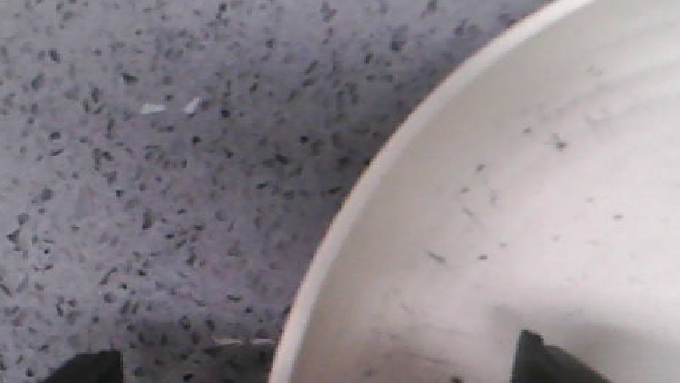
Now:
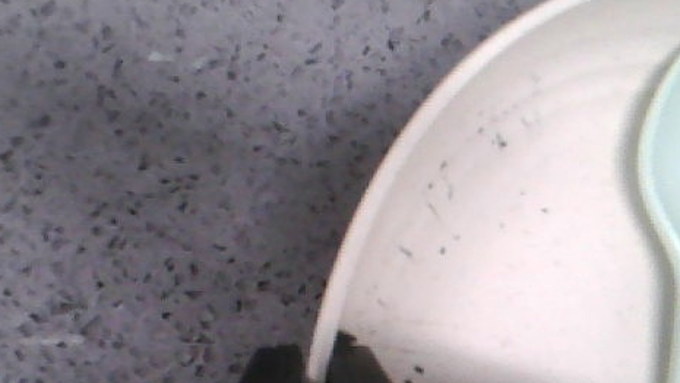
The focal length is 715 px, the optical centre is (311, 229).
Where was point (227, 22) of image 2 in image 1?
[214, 59]
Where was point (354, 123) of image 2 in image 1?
[365, 140]
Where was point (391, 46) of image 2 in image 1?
[395, 47]
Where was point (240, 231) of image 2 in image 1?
[254, 276]
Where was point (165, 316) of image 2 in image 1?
[187, 376]
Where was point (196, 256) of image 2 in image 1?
[211, 309]
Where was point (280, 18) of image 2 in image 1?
[269, 42]
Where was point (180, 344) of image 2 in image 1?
out of view
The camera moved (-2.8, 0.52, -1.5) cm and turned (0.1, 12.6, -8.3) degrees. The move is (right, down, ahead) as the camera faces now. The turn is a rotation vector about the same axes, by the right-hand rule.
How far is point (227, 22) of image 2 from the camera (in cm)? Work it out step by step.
Same point in image 1: (214, 59)
Lens distortion: small
Without the rotation = (214, 59) rotated by (-0.1, -12.6, 8.3) degrees = (74, 27)
Parallax in x = 74 - 227 = -153 px
Pixels from centre = 74 - 311 = -237 px
Depth = (focal length * move right - pixels from centre * move ahead) / parallax = (715 * (-2.8) - (-237) * (-1.5)) / (-153) = (-2002 - 355.5) / (-153) = -2357.5 / (-153) = 15.4 cm
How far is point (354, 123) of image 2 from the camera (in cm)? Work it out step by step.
Same point in image 1: (365, 140)
Lens distortion: small
Without the rotation = (365, 140) rotated by (-0.1, -12.6, 8.3) degrees = (220, 138)
Parallax in x = 220 - 354 = -134 px
Pixels from centre = 220 - 311 = -91 px
Depth = (focal length * move right - pixels from centre * move ahead) / parallax = (715 * (-2.8) - (-91) * (-1.5)) / (-134) = (-2002 - 136.5) / (-134) = -2138.5 / (-134) = 16.0 cm
